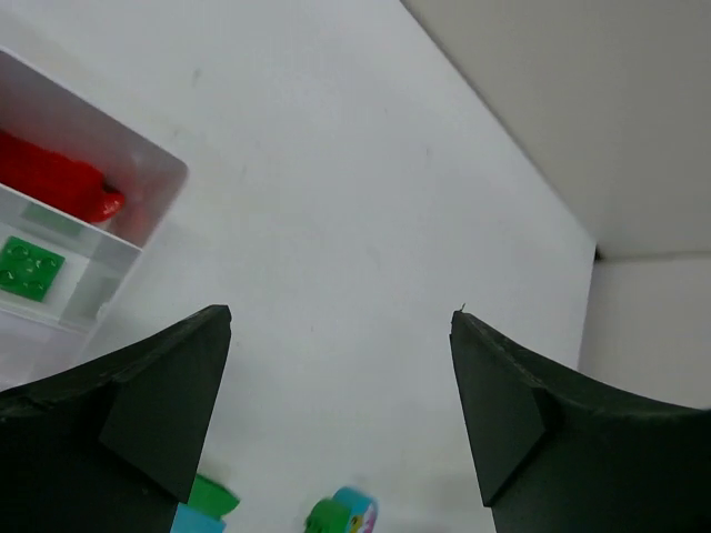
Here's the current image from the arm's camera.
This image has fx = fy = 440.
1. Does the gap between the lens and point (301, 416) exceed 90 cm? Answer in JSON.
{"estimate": false}
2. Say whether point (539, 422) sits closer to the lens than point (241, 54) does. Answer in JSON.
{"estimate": true}
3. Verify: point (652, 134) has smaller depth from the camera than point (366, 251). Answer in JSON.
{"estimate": false}
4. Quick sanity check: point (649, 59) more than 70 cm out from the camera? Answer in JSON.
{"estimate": false}
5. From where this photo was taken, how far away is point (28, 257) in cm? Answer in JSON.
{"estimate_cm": 26.6}
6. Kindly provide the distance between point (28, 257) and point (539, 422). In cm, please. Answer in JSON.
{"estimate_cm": 30.4}
